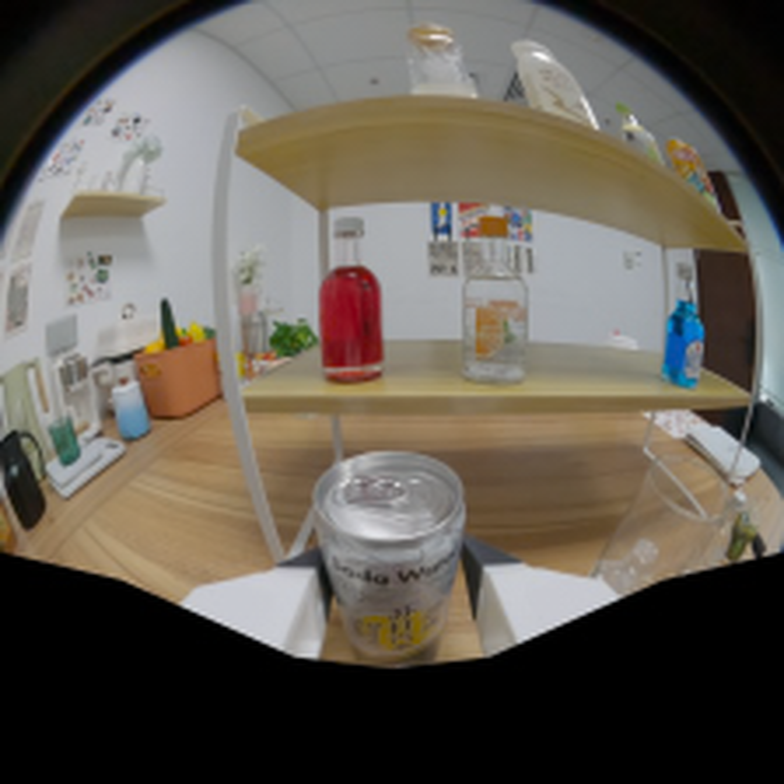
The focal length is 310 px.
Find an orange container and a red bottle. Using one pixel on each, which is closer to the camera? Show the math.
Orange container: at (176, 383), depth ≈ 51.2 cm
Red bottle: at (348, 299), depth ≈ 16.2 cm
Depths: 16.2 < 51.2
Answer: red bottle
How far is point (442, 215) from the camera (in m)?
1.691
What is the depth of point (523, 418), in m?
0.513
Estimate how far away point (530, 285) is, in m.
1.775
